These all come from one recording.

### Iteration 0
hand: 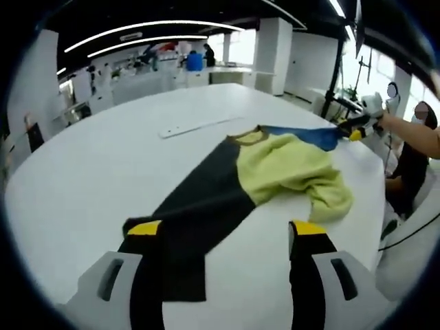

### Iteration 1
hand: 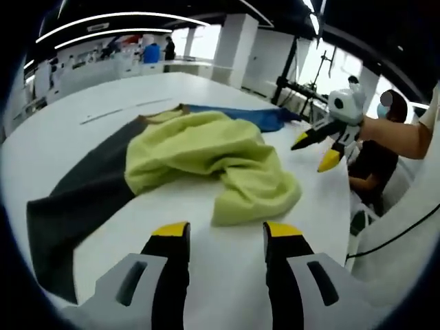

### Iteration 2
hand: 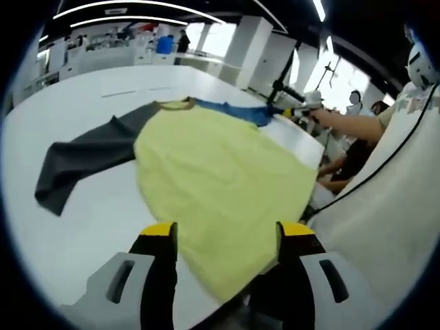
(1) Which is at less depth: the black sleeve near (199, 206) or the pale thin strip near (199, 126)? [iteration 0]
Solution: Of the black sleeve near (199, 206) and the pale thin strip near (199, 126), the one in front from the camera's view is the black sleeve.
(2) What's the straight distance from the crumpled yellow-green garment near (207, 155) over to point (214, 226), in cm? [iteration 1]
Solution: The vector from the crumpled yellow-green garment near (207, 155) to point (214, 226) has a length of 8.3 cm.

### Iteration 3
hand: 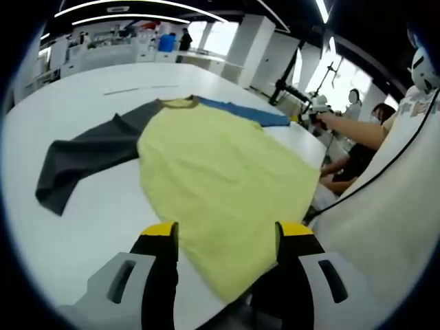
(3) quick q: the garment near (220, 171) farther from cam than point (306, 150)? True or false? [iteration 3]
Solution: false
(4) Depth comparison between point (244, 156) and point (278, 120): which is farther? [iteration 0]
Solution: In terms of distance to the camera, between point (244, 156) and point (278, 120) the larger belongs to point (278, 120).

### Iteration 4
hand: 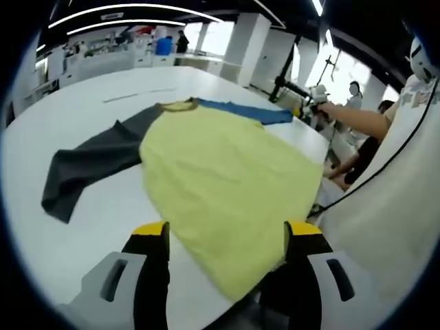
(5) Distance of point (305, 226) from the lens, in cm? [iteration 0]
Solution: Point (305, 226) sits 9.3 cm from the camera.
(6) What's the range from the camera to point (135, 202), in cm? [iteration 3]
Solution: By my estimate, point (135, 202) is 15.3 cm from the camera.

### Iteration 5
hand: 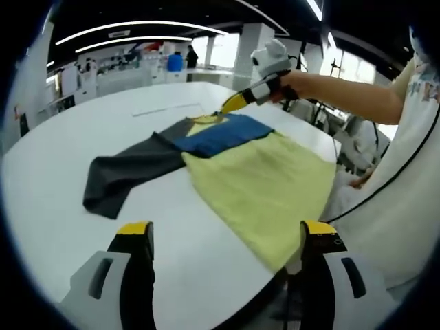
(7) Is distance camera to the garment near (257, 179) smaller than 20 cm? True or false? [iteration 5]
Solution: false
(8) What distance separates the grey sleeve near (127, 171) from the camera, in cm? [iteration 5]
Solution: The range from the camera to the grey sleeve near (127, 171) is 22.6 cm.
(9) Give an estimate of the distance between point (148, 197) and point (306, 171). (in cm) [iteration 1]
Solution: Measured point to point, point (148, 197) and point (306, 171) are 28.5 cm apart.
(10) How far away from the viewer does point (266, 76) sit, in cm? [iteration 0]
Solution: By my estimate, point (266, 76) is 353.4 cm from the camera.
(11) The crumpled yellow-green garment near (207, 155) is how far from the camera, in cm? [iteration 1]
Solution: The camera is separated from the crumpled yellow-green garment near (207, 155) by 17.7 cm.
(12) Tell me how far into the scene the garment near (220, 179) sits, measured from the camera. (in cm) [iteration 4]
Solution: Relative to the camera, the garment near (220, 179) sits at a depth of 22.8 cm.
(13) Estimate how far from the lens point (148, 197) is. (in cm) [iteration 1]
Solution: In camera coordinates, point (148, 197) has a depth of 15.5 cm.
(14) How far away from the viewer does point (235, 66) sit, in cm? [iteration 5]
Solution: The range from the camera to point (235, 66) is 391.9 cm.
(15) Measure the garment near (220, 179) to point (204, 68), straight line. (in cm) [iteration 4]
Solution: The distance from the garment near (220, 179) to point (204, 68) is 312.9 cm.
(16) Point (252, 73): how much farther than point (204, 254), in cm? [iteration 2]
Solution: The depth of point (252, 73) exceeds that of point (204, 254) by 375.4 cm.
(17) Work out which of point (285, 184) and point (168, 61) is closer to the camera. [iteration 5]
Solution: Out of point (285, 184) and point (168, 61), closest to the camera is point (285, 184).
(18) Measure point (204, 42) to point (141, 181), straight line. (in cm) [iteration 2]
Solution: As the crow flies, point (204, 42) to point (141, 181) is 626.7 cm.
